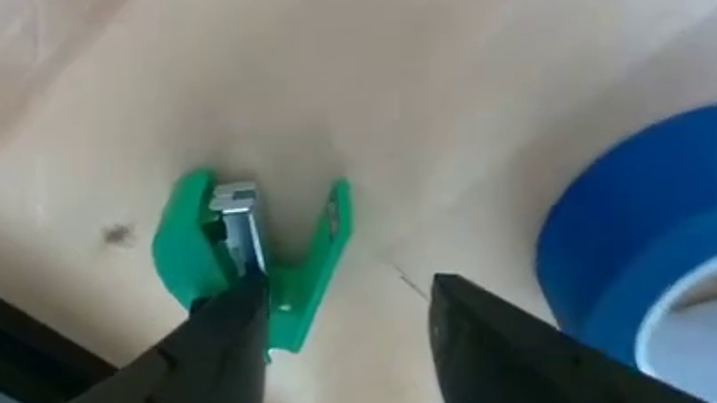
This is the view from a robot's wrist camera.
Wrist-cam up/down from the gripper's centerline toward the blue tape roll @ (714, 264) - Up
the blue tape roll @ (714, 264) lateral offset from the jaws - Right by 6 cm
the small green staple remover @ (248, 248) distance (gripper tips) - 2 cm
